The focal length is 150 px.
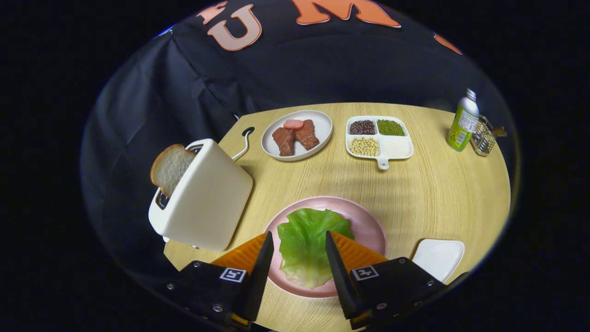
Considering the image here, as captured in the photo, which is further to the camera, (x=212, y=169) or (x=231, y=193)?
(x=231, y=193)

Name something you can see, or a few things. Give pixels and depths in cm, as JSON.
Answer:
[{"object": "pink plate", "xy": [369, 226], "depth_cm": 21.0}]

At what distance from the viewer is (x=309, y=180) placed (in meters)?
0.33

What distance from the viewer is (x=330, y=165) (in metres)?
0.33

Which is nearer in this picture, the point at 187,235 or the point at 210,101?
the point at 187,235

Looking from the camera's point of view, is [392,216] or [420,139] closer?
[392,216]

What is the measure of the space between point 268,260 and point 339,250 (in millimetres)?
60

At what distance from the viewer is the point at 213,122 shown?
80.3cm

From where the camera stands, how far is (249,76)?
60.5 centimetres

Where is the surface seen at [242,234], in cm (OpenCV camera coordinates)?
(-12.5, 15.6, 28.8)

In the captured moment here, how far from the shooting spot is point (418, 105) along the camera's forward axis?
0.40 m

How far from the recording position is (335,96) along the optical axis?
55.7 cm

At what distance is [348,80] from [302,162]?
1.406 feet

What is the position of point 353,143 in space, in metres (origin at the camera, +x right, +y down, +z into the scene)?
(0.125, -0.076, 0.332)

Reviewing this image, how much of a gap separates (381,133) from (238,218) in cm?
40.4

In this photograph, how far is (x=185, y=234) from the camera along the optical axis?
0.571ft

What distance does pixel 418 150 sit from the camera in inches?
10.73

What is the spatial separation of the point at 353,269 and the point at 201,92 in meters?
1.06
